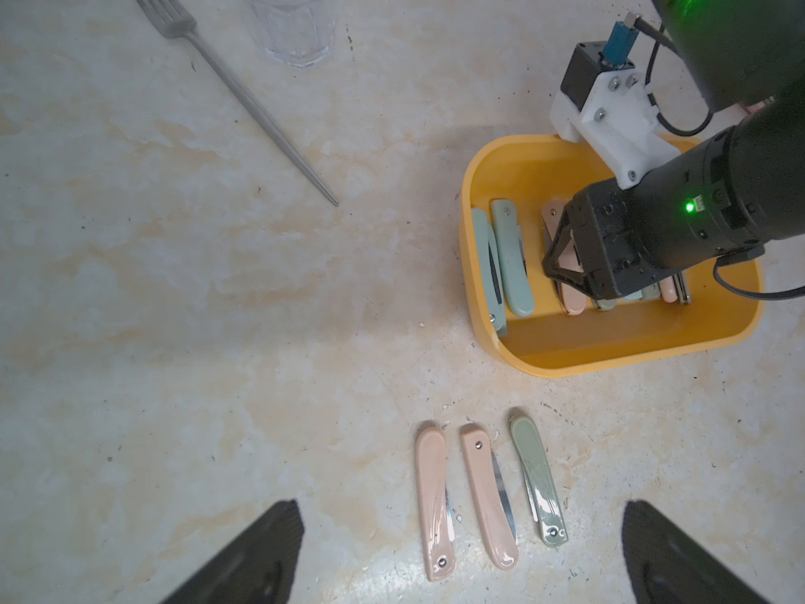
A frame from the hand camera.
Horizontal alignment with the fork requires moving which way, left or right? left
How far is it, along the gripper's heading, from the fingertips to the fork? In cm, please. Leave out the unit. 26.4
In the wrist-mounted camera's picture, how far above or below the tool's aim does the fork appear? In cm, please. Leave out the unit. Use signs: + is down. -15.6
